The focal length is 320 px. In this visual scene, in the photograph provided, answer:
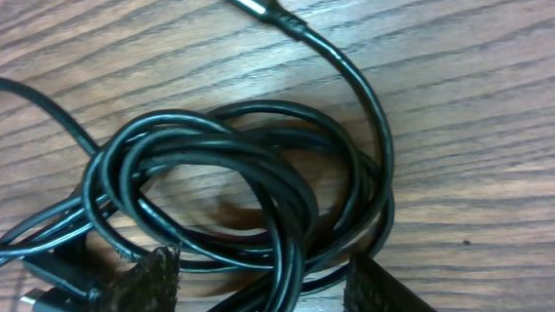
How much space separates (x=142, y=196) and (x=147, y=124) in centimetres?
2.8

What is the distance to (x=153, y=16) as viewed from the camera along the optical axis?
4.91 inches

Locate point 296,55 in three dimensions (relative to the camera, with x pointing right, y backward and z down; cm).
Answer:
(0.7, -12.1, -3.9)

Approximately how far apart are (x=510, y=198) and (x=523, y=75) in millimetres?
45

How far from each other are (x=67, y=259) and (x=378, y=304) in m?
0.129

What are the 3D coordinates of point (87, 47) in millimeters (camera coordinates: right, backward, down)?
(-81, -129, -46)

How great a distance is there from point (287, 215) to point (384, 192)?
3.8 centimetres

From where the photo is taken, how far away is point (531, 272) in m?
0.125

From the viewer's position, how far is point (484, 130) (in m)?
0.119

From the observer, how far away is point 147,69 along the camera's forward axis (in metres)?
0.128

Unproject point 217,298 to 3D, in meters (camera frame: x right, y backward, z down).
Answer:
(-0.027, -0.141, 0.064)

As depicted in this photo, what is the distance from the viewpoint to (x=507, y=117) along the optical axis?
0.117 m

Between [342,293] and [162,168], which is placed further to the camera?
[342,293]

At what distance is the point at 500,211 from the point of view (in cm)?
12.2

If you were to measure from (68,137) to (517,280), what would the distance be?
19.5cm

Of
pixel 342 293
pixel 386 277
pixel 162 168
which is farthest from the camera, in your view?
pixel 342 293

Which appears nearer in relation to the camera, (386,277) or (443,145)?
(386,277)

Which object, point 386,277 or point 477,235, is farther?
point 477,235

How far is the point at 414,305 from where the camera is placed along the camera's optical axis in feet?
0.208

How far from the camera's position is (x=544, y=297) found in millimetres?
126

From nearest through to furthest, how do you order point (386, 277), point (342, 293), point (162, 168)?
point (386, 277), point (162, 168), point (342, 293)

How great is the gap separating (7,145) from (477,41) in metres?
0.202

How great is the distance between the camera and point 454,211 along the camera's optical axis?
12.4cm
